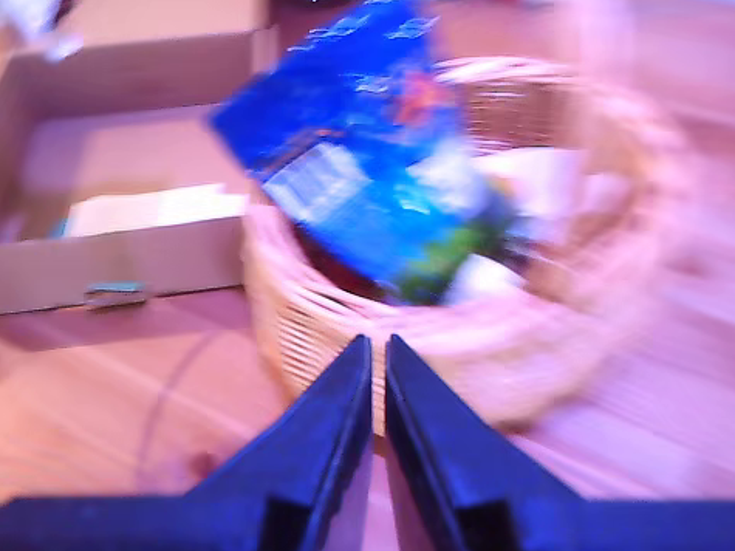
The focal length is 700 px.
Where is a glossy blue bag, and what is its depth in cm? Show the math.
Location: (356, 160)
Endpoints: (301, 228), (454, 102)
Size in the image = √((454 − 301)² + (228 − 102)²) = 198 px
Actual size ≈ 9.4 cm
Distance from the camera = focal length × actual size ÷ size in the image = 700 × 9.4 ÷ 198 = 33.2 cm
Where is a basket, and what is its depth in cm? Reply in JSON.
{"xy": [588, 297], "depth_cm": 29.6}
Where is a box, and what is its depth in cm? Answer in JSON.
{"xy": [2, 144], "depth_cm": 50.9}
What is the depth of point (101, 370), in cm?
41.6
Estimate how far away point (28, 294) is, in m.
0.433
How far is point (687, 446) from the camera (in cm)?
36.9
